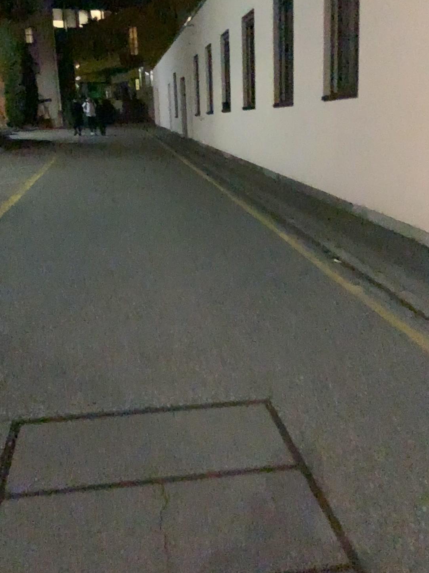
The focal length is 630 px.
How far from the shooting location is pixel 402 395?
3087mm

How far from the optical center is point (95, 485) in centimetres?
238

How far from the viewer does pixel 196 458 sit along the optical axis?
256 centimetres

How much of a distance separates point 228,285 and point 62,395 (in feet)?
6.63

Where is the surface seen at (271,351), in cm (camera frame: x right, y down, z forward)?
(32, 37, 364)

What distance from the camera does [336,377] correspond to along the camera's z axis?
328 cm

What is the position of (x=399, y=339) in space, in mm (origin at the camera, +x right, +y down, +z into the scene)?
(1098, 311, 3816)

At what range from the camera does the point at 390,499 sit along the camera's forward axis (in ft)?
7.52

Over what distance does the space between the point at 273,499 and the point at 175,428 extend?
0.64 metres

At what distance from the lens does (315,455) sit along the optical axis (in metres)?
2.58

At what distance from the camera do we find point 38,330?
3941 mm

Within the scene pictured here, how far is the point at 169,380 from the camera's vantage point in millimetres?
3264

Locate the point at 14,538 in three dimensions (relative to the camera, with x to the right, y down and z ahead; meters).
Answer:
(-0.66, 0.83, 2.09)

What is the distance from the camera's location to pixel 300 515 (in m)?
2.22

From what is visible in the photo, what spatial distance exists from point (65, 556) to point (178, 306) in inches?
98.1

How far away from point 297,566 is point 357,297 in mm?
2830

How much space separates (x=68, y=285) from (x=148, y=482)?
8.86ft
